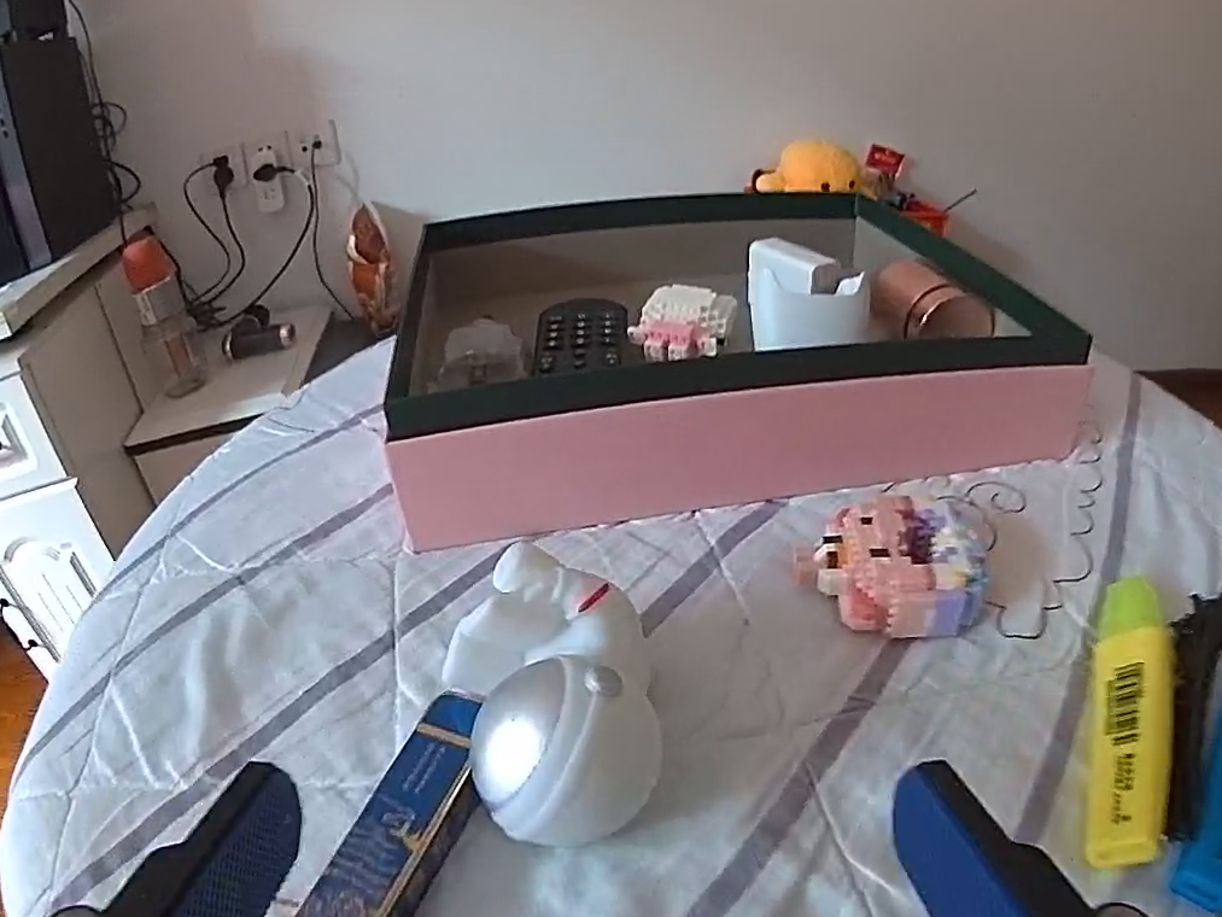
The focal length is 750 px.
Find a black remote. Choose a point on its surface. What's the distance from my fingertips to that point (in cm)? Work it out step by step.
Where the fingertips would meet: at (589, 750), depth ≈ 13.1 cm
Black remote: at (578, 337), depth ≈ 34.1 cm
Forward = object depth - fingertip depth = 34.1 - 13.1 = 21.0 cm
Right of the fingertips ≈ -0.6 cm
Down from the fingertips ≈ -13.8 cm
Total distance = √(forward² + right² + down²) = √(21.0² + (-0.6)² + (-13.8)²) = 25.1 cm
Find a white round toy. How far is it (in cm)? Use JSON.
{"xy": [563, 740], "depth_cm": 15.0}
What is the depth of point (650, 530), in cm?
26.3
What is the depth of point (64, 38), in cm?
74.4
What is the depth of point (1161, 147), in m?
1.236
